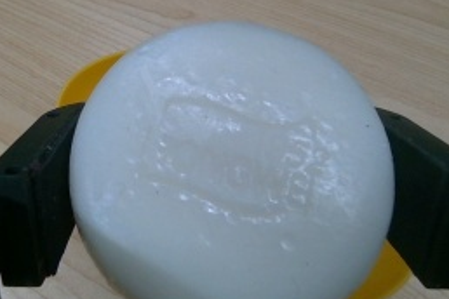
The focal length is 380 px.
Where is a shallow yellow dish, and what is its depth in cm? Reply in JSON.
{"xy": [388, 275], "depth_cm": 11.0}
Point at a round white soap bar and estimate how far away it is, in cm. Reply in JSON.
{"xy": [232, 162], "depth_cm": 6.9}
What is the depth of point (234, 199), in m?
0.067
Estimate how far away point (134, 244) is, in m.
0.067
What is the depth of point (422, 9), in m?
0.209
